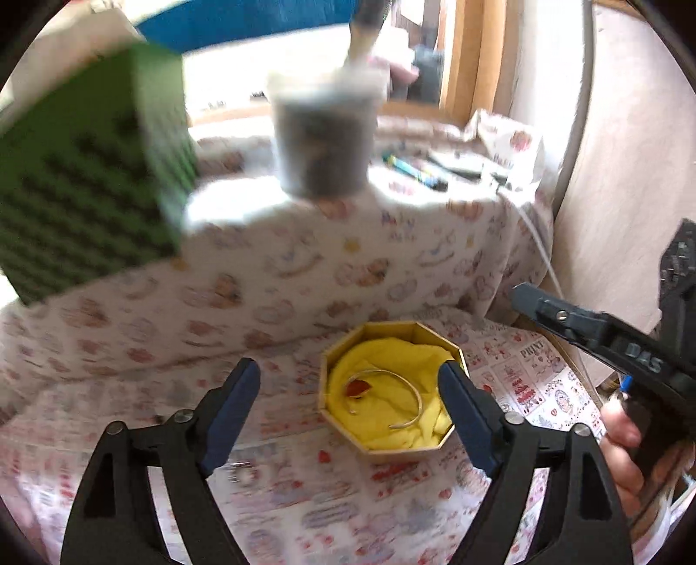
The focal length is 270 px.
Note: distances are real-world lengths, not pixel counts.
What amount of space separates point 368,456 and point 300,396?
88mm

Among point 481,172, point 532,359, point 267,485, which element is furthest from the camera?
point 532,359

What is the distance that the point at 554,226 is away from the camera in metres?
0.270

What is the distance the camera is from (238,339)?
24.0cm

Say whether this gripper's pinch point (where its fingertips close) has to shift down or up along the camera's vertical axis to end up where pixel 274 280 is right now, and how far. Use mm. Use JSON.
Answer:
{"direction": "up", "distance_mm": 42}

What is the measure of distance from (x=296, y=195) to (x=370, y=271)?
0.309 ft

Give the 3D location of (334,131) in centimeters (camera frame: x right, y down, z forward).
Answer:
(-0.8, -10.8, 15.9)

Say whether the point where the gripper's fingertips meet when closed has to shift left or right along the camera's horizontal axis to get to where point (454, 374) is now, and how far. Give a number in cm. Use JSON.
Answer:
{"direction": "right", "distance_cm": 4.4}

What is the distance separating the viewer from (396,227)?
20.4cm

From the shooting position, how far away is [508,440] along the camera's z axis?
6.1 cm

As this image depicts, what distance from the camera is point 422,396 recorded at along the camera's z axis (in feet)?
0.696

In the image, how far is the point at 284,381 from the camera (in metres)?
0.234

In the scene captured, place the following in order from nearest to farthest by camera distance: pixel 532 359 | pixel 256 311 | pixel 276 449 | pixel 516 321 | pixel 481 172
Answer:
pixel 276 449 → pixel 256 311 → pixel 481 172 → pixel 532 359 → pixel 516 321

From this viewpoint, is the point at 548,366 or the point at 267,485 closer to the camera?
the point at 267,485

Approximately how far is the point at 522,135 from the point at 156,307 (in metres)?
0.433

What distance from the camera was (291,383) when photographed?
23.4 centimetres

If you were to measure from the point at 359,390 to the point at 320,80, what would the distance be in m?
0.230

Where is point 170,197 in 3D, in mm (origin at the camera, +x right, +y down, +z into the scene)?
(-105, -56, 128)

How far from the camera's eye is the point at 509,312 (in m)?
0.373

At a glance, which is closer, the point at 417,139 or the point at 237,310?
the point at 237,310

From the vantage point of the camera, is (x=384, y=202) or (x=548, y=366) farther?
(x=548, y=366)

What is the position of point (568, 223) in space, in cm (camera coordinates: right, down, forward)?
(28.6, -8.6, 24.8)

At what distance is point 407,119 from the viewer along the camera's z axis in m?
0.276

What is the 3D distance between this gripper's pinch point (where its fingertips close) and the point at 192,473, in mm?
93

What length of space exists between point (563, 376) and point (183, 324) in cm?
43.9

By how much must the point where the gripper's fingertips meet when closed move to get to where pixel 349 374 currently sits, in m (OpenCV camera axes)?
(0.003, 0.038, 0.093)

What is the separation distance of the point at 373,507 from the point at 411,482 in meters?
0.037
